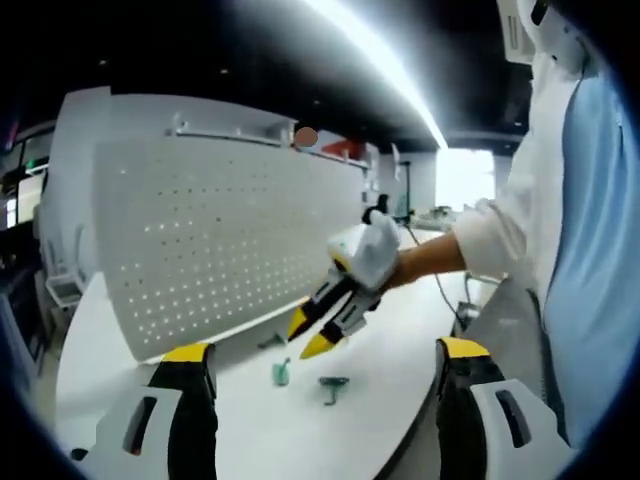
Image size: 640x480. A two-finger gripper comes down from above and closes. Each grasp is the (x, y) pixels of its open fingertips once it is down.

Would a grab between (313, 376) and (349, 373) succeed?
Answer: No

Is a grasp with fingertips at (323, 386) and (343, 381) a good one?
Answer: No

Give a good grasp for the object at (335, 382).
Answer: [[305, 384], [361, 382]]

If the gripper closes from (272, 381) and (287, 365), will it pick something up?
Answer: No

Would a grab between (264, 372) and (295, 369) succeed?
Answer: Yes

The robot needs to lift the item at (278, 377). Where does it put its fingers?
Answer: [[266, 373], [293, 372]]

